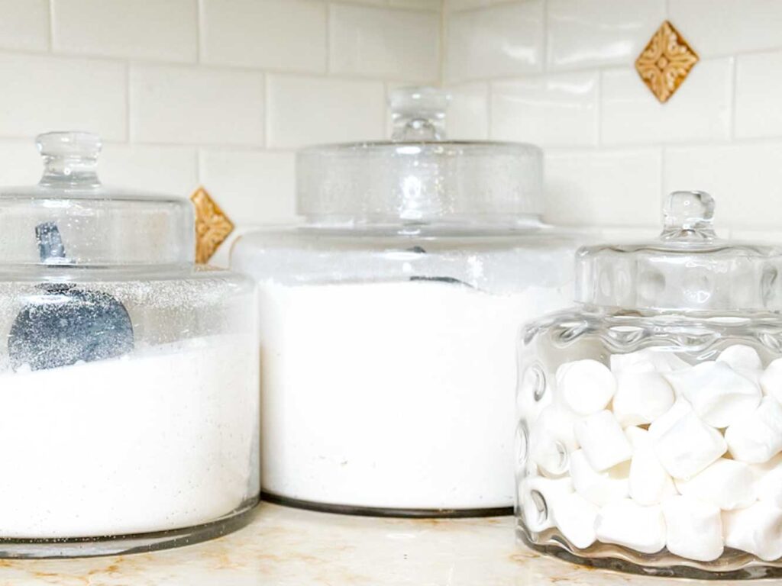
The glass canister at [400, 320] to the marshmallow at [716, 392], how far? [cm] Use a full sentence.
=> In the real scene, the glass canister at [400, 320] and the marshmallow at [716, 392] are separated by 23.4cm, point to point.
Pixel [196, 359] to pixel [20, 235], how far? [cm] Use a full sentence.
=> In the real scene, pixel [196, 359] and pixel [20, 235] are separated by 13.1cm, point to point.
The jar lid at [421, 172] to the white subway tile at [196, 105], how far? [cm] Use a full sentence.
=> In the real scene, the jar lid at [421, 172] and the white subway tile at [196, 105] are separated by 26.4cm, point to point.
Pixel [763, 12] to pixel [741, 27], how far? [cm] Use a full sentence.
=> In the real scene, pixel [763, 12] and pixel [741, 27] are separated by 2.1cm, point to point.
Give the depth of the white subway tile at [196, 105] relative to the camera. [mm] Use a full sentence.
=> The white subway tile at [196, 105] sits 1437mm from the camera.
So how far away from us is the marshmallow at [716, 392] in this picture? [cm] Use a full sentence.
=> Relative to the camera, the marshmallow at [716, 392] sits at a depth of 104.6cm.
